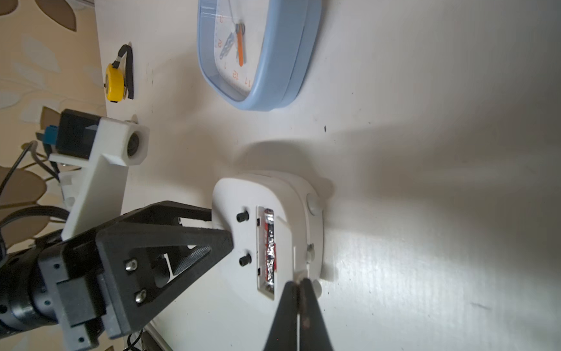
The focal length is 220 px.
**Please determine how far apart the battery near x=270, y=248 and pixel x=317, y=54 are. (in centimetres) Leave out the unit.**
12.6

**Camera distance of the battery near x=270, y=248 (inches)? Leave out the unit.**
5.8

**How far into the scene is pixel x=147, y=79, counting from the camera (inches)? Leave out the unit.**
13.9

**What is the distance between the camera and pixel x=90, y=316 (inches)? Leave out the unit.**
5.9

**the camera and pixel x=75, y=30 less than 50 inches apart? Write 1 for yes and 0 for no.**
1

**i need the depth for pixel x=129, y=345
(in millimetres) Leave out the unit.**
517

